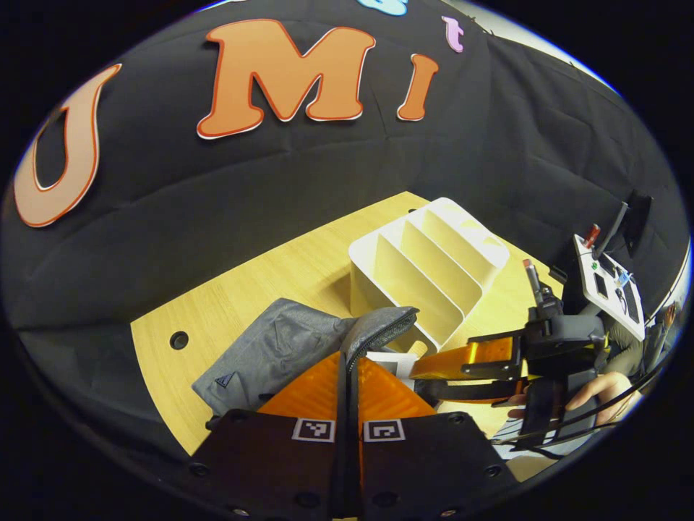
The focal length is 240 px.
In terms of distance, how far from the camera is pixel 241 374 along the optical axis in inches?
13.99

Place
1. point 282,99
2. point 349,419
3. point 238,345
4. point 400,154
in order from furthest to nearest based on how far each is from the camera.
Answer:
point 400,154 > point 238,345 > point 282,99 > point 349,419

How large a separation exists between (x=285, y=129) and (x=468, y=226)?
0.486m

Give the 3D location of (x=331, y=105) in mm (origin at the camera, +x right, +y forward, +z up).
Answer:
(-33, 404, 391)

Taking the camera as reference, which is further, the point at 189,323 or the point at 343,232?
the point at 343,232

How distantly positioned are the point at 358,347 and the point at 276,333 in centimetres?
35.1

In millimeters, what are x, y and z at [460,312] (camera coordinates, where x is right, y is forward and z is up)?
(198, 358, -102)

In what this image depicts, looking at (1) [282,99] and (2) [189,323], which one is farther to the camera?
(2) [189,323]

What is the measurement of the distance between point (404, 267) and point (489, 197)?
1.161 metres

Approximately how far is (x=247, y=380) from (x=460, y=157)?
1.339 m

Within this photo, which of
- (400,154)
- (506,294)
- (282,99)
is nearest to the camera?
(282,99)

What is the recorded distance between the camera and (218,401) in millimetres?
299

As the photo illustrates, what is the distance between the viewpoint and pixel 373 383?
0.335 feet

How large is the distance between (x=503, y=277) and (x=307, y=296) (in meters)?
0.588

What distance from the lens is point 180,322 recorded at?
0.461m

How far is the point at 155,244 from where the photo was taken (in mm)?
368

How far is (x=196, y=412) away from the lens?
0.294m

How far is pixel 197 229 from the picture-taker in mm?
432

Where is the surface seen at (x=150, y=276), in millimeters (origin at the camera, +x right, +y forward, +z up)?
(-468, 404, -38)

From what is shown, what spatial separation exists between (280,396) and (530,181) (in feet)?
4.827

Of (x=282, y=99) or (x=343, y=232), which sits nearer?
(x=282, y=99)

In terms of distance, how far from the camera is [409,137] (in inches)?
26.24

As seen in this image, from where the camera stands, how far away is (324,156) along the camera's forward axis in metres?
0.528
